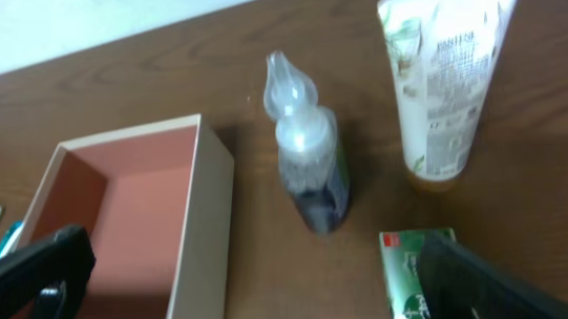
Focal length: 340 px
Operator: If motion from the small green packet at <401, 243>'s position to the white bottle at <312, 164>'s position continued one more equal step, would it end up to the right or left of the white bottle at <312, 164>?
Robot: left
Operator: If this photo were mirrored horizontally, which would appear on the left, the small green packet at <401, 243> or the white bottle at <312, 164>?
Robot: the small green packet
Operator: In standard image coordinates, where y grows downward, which of the small green packet at <401, 243> or the white bottle at <312, 164> has the larger y value?
Robot: the small green packet
